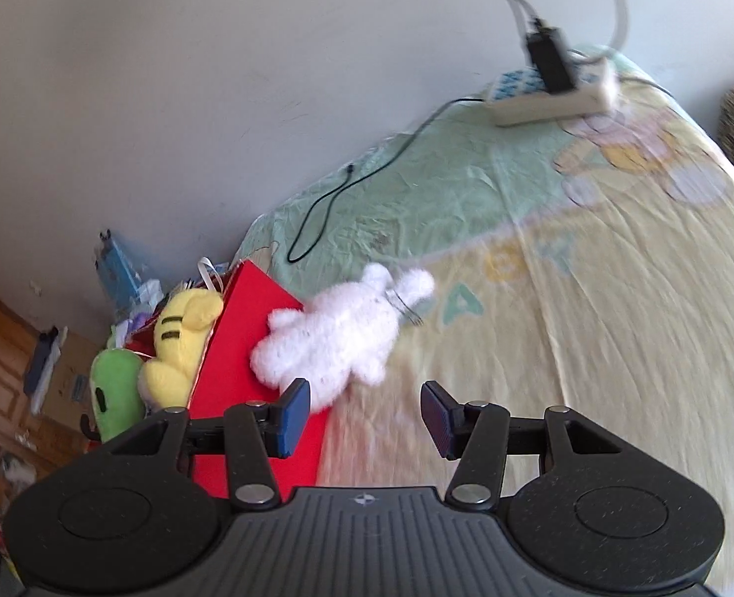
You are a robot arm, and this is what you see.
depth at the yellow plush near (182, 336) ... 23.5 cm.
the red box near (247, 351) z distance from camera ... 26.5 cm.
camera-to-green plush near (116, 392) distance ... 31.7 cm.
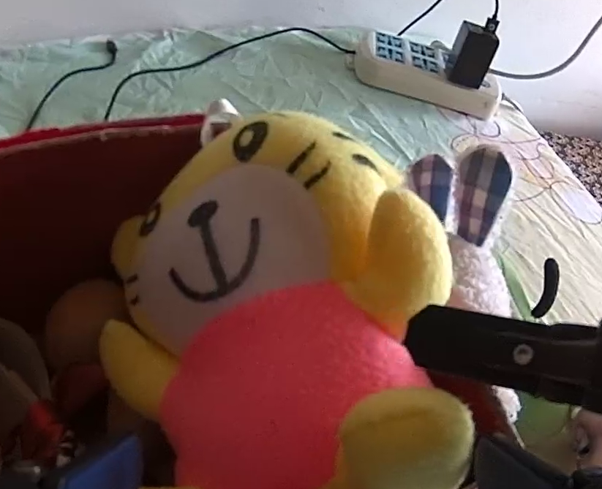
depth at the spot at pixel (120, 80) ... 49.7 cm.
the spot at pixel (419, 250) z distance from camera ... 17.0 cm.
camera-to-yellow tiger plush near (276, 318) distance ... 17.5 cm.
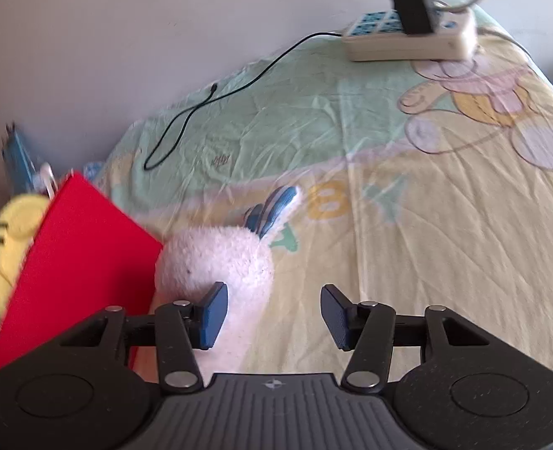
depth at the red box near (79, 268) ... 21.0 cm.
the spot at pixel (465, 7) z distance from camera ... 21.4 cm.
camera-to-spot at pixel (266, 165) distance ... 30.8 cm.
